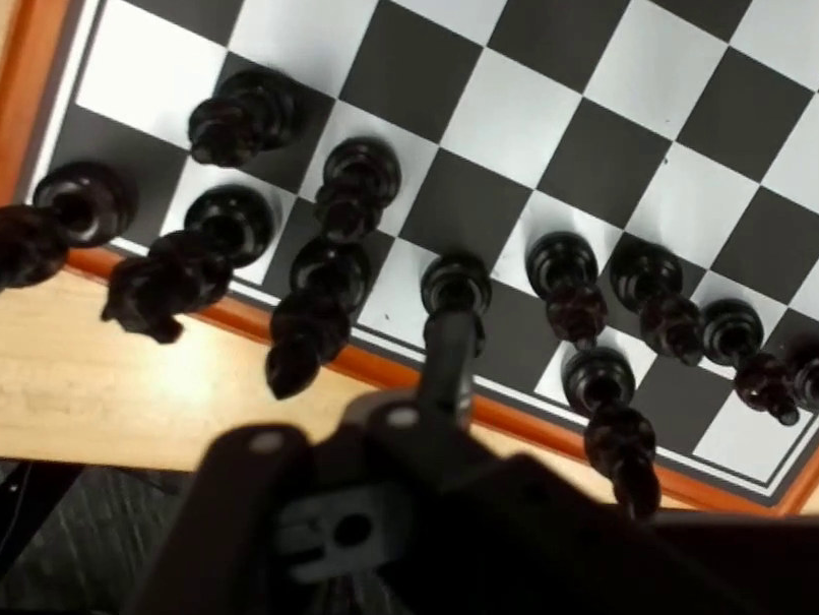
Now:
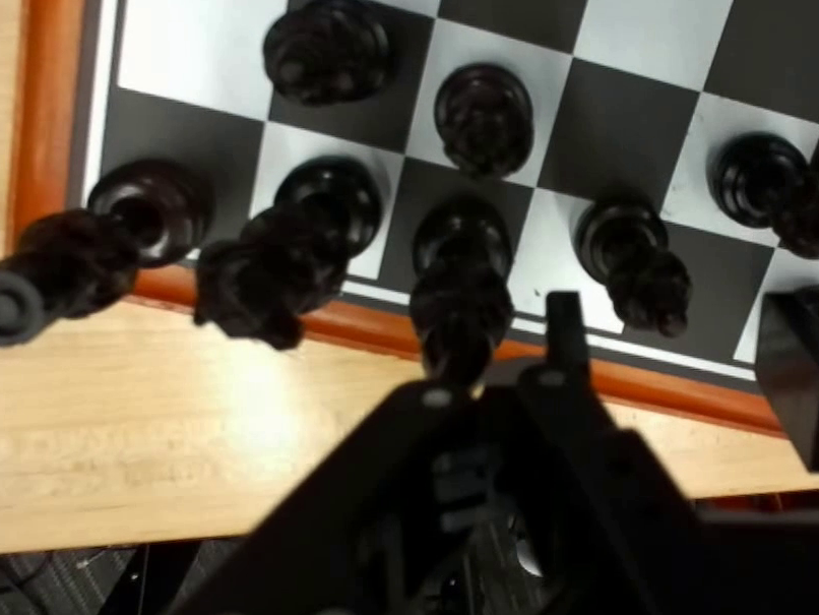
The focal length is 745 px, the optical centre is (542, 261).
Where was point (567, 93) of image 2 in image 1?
[431, 172]
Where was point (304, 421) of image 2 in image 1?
[184, 384]
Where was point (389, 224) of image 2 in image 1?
[277, 244]
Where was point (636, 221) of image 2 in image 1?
[469, 278]
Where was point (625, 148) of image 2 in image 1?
[470, 221]
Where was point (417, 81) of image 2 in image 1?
[315, 142]
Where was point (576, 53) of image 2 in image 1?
[442, 144]
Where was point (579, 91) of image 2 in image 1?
[440, 173]
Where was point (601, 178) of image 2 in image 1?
[448, 239]
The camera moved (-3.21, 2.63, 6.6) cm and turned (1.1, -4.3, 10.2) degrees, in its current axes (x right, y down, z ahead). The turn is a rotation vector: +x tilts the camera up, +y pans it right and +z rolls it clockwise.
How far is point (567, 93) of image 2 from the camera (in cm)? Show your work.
In image 1: (431, 172)
Lens distortion: small
Corrected for the turn = (431, 172) rotated by (-1.1, 4.3, -10.2) degrees = (475, 203)
Parallax in y = 203 - 93 = 110 px
Pixels from centre = 203 - 261 = -58 px
Depth = (focal length * move down - pixels from centre * move ahead) / parallax = (745 * 2.63 - (-58) * 6.6) / 110 = (1959.35 - (-382.8)) / 110 = 2342.15 / 110 = 21.3 cm
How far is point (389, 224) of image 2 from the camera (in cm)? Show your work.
In image 1: (277, 244)
Lens distortion: small
Corrected for the turn = (277, 244) rotated by (-1.1, 4.3, -10.2) degrees = (341, 300)
Parallax in y = 300 - 224 = 76 px
Pixels from centre = 300 - 261 = 39 px
Depth = (focal length * move down - pixels from centre * move ahead) / parallax = (745 * 2.63 - 39 * 6.6) / 76 = (1959.35 - 257.4) / 76 = 1701.95 / 76 = 22.4 cm
